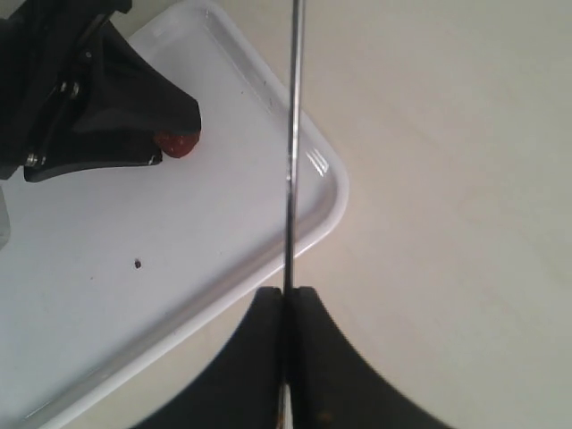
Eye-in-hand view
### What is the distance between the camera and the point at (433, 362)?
0.204 meters

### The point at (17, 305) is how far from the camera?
0.277 meters

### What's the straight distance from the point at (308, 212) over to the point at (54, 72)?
0.135 meters

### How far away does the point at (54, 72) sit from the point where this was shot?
0.173 meters

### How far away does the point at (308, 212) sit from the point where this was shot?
0.239 meters

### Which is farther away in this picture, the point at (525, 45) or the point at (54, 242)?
the point at (54, 242)

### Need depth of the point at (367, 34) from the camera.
0.263 meters

